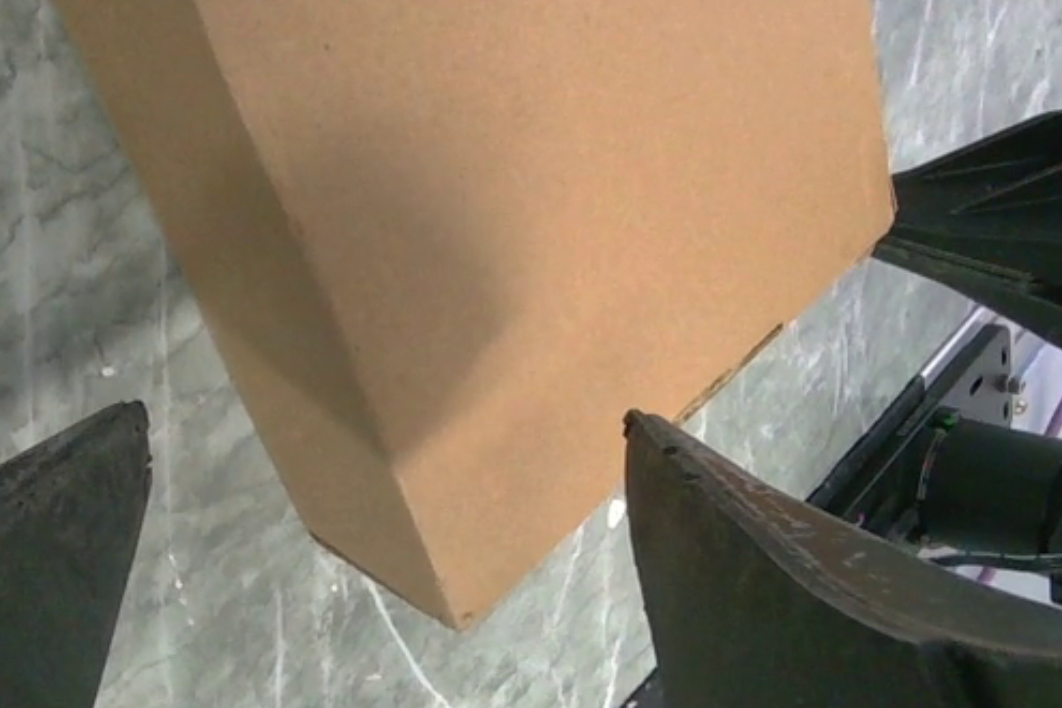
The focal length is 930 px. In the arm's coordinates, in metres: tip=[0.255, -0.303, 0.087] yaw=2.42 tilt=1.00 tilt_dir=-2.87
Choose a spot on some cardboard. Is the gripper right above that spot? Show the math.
Cardboard: pixel (466, 24)
Spot straight below the gripper: (181, 369)
Error right in the image ≈ 0.023 m
Error up in the image ≈ 0.067 m
Image right, in the arm's axes = (cos(yaw), sin(yaw)) = (cos(2.42), sin(2.42)) = (-0.751, 0.661)
Image up, in the arm's axes = (-sin(yaw), cos(yaw)) = (-0.661, -0.751)
Move = error right · image right + error up · image up = 0.023 · (-0.751, 0.661) + 0.067 · (-0.661, -0.751) = (-0.062, -0.035) m
New position = tip + move = (0.255, -0.303) + (-0.062, -0.035) = (0.193, -0.338) m
Length of the move = √((-0.062)² + (-0.035)²) = 0.071 m
Lined up (within 0.02 m)? 0.071 ≥ 0.02, so no
